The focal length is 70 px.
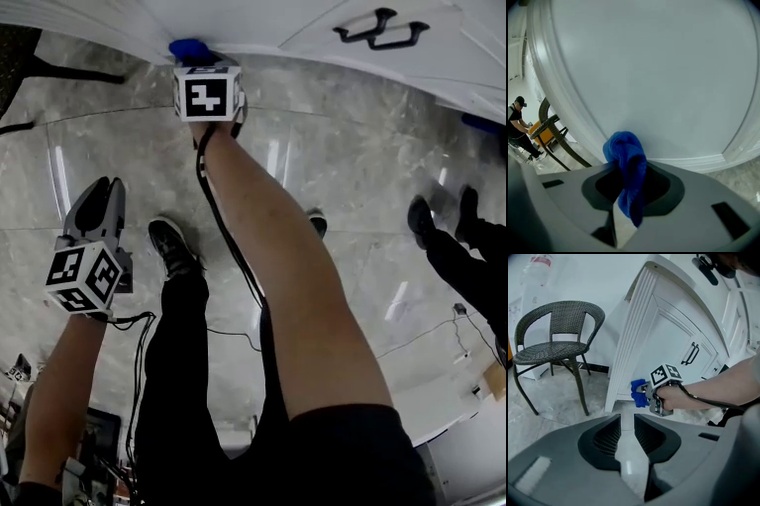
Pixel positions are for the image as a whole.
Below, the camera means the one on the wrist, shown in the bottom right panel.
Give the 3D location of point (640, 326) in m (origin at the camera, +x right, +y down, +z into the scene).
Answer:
(0.024, -0.175, 0.209)

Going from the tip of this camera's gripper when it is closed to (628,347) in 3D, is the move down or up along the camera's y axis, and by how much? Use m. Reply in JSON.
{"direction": "up", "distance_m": 0.167}

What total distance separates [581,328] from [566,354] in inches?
14.50

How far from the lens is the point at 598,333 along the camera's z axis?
56.1 centimetres

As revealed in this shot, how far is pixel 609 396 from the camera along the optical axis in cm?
38.5

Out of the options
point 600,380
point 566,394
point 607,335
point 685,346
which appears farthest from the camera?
point 600,380

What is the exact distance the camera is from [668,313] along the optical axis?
193 mm

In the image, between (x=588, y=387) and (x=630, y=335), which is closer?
(x=630, y=335)

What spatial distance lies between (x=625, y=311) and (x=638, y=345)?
0.526m

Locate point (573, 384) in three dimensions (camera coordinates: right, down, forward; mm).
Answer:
(-545, 45, 546)

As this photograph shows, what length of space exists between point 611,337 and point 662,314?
1.782ft

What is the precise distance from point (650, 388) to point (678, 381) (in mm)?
94

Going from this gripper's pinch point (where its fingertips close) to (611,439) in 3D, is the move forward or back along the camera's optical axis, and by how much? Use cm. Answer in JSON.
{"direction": "back", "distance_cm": 3.0}

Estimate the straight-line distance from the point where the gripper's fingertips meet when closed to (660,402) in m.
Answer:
0.154

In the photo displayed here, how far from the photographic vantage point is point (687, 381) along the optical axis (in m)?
0.466

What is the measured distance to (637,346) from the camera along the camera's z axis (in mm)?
252

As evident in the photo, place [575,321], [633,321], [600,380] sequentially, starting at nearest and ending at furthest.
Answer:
[633,321] → [575,321] → [600,380]

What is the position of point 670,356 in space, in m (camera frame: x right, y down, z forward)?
(0.167, -0.108, 0.311)

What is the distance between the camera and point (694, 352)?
31.3 cm

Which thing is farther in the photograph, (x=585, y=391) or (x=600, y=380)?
(x=600, y=380)

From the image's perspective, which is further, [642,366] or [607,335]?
[607,335]

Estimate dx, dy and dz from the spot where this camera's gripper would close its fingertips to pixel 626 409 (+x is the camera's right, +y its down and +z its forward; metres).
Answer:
(-0.060, 0.186, 0.450)

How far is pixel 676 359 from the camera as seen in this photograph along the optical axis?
330mm

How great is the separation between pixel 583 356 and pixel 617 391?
45.6cm

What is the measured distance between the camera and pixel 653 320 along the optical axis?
203 millimetres

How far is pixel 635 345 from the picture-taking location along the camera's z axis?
249mm

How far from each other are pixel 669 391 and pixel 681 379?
0.054 metres
